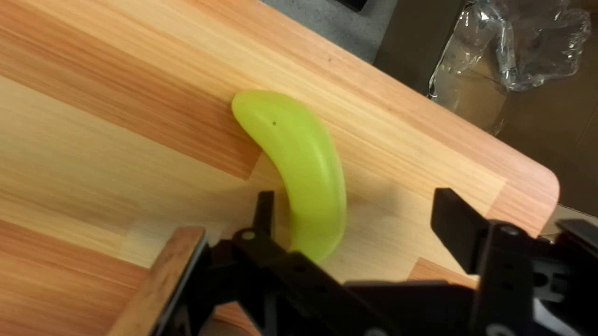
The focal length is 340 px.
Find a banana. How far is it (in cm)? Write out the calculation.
Location: (279, 122)
Opposite edges: (267, 91), (334, 248)
Span in the image = √((334 - 267)² + (248 - 91)²) = 171 px
True span ≈ 8.1 cm
Depth = focal length · true span / span in the image = 340 · 8.1 / 171 = 16.1 cm
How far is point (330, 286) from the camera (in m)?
0.086
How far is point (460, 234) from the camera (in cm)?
13.9
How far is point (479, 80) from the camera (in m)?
0.805
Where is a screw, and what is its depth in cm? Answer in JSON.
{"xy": [248, 234], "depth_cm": 11.7}
